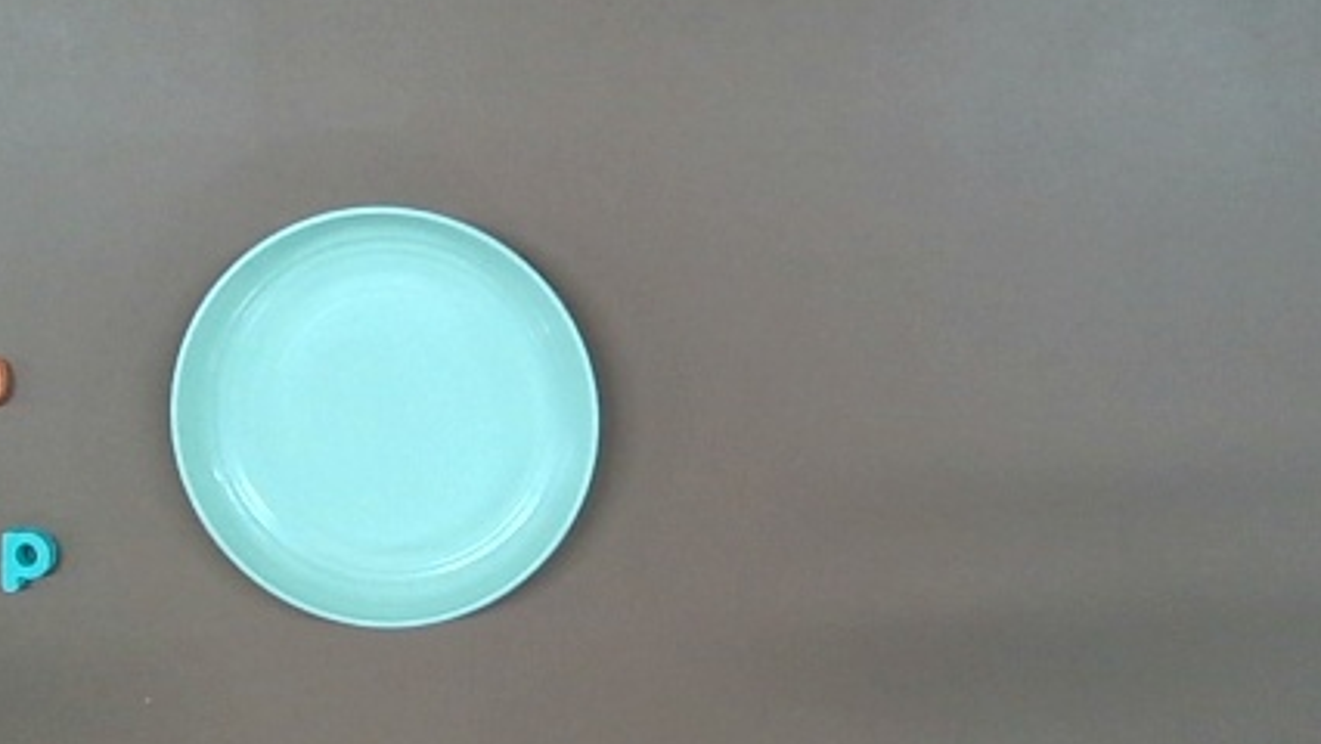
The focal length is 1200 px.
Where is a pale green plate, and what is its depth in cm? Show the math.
Location: (389, 416)
Endpoints: (172, 418), (600, 418)
Apparent size = 600 - 172 = 428 px
Physical size: about 20.0 cm
Distance from the camera = focal length * physical size / apparent size = 1200 * 20.0 / 428 = 56.1 cm
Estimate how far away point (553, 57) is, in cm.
55.2
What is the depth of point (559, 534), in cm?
57.2
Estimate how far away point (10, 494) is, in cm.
59.5
